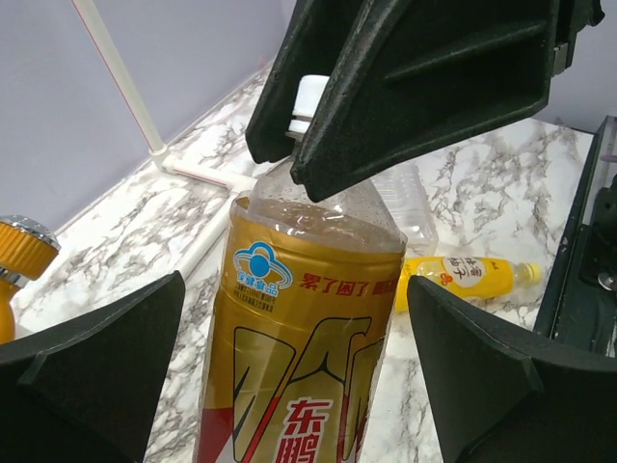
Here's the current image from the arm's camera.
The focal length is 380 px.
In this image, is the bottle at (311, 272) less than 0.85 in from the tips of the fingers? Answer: No
